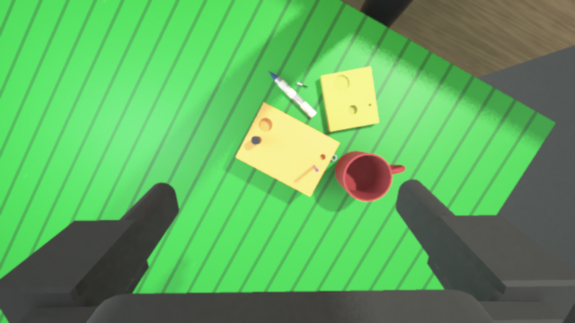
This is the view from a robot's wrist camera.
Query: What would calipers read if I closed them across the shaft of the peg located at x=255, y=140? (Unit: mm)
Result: 15
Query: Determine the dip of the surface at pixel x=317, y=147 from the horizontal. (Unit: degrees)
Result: 0
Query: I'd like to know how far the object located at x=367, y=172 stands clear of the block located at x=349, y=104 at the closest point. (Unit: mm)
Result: 47
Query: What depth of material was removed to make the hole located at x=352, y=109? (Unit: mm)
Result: 10
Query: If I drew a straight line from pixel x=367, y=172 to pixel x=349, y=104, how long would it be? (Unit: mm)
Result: 141
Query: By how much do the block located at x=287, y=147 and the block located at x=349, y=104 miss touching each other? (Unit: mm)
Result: 14
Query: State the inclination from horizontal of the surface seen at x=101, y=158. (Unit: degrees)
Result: 0
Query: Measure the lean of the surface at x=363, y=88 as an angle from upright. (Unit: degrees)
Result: 90
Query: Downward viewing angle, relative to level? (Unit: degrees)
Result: 85
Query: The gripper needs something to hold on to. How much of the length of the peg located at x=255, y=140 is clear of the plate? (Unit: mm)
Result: 27
